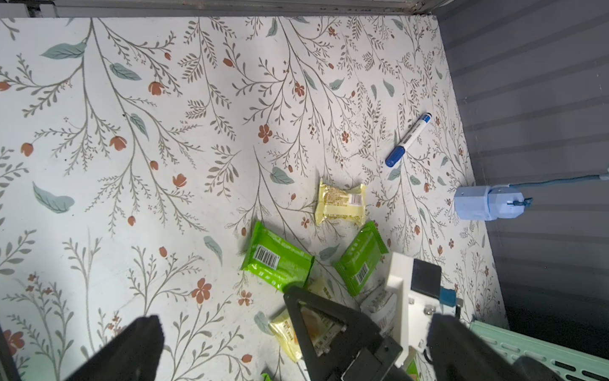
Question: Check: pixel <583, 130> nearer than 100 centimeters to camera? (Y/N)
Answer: Y

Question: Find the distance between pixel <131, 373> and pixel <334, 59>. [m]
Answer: Approximately 0.39 meters

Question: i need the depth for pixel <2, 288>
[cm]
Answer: Approximately 19 centimeters

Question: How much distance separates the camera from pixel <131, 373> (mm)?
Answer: Approximately 81 millimeters

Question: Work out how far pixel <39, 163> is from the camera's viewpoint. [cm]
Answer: Approximately 20 centimeters

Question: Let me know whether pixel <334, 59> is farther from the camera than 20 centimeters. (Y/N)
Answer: Y

